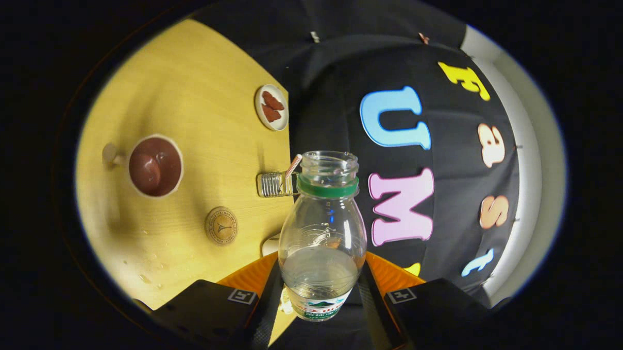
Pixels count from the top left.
For the small white dish at pixel (x=272, y=107) and the round wooden coaster at pixel (x=221, y=226), which is farther from the camera?
Answer: The small white dish is the more distant one.
Does the spot at pixel (x=346, y=116) lie farther from the camera than the spot at pixel (x=229, y=286)? True or false?
Answer: True.
Is the spot at pixel (x=223, y=174) or the spot at pixel (x=309, y=246) the nearer one?
Answer: Closer: the spot at pixel (x=309, y=246)
Nearer to camera: the spot at pixel (x=346, y=140), or the spot at pixel (x=231, y=154)?
Answer: The spot at pixel (x=231, y=154) is closest.
How far are the small white dish at pixel (x=272, y=107) and the round wooden coaster at pixel (x=221, y=226) from each other?
Answer: ~513 mm
What's the 3D distance the spot at pixel (x=229, y=286) to the spot at pixel (x=346, y=140)?
Answer: The distance is about 687 mm.
How far does the camera sit from the spot at pixel (x=400, y=186)?
Answer: I'd say 617 mm.
